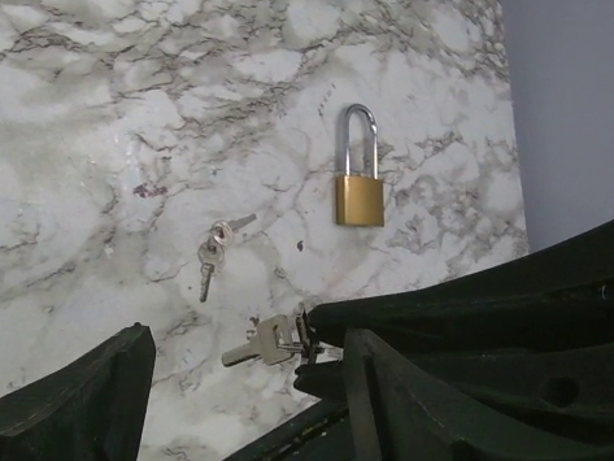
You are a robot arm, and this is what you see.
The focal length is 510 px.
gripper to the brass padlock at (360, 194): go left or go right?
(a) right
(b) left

a

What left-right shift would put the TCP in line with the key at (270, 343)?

Right by 0.007 m.

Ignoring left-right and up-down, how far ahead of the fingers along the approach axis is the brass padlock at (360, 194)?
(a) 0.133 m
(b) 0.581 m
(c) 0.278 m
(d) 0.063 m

c

